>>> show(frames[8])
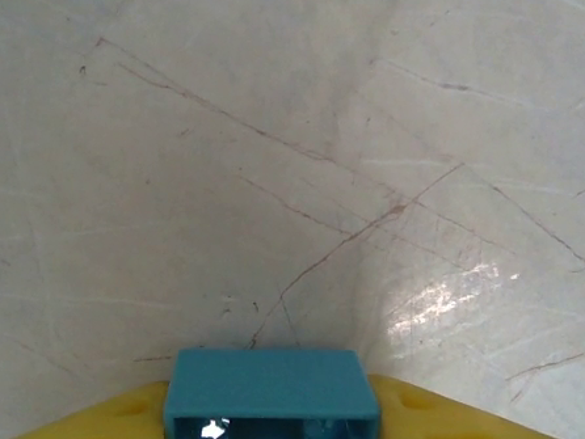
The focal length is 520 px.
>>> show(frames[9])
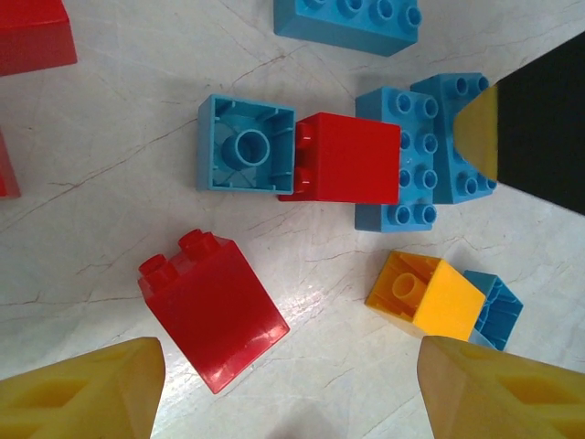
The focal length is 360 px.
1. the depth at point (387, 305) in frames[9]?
6.6 inches
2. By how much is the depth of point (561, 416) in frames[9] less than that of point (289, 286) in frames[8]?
1.5 inches
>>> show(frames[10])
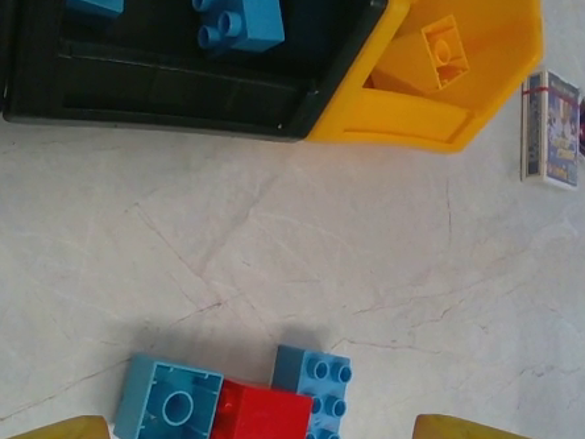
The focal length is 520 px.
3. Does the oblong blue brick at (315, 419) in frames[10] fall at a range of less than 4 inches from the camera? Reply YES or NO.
NO
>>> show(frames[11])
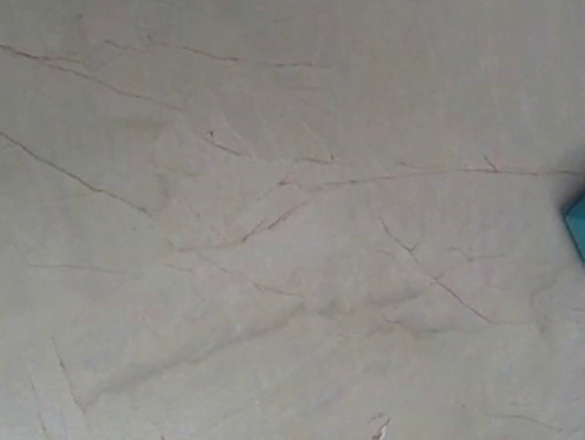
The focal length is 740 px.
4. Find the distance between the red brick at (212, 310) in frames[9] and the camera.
4.4 inches
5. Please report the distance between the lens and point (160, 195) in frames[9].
5.2 inches
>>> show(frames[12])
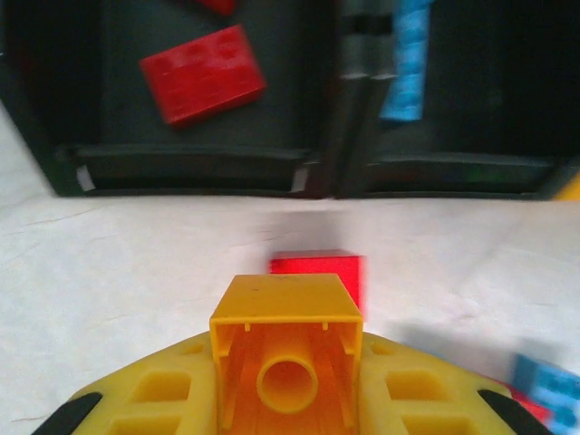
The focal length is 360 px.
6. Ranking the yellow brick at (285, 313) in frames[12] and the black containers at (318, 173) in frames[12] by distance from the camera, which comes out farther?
the black containers
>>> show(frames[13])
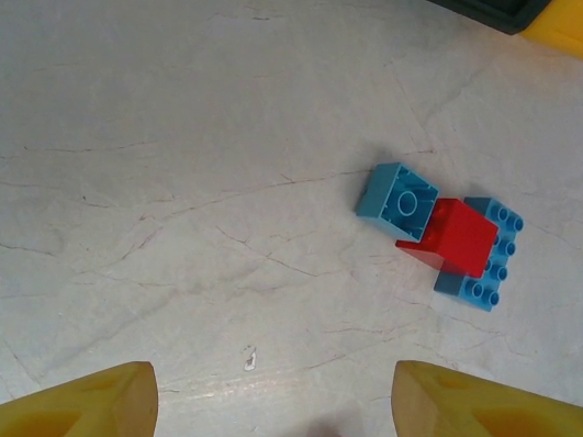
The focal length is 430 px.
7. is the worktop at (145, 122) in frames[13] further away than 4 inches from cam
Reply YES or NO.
YES
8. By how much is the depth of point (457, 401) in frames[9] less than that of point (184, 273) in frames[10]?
5.7 inches
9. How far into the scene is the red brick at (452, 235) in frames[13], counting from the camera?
9.1 inches
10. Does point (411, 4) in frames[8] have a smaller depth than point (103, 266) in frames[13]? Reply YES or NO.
YES
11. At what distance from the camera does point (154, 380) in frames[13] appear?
3.6 inches
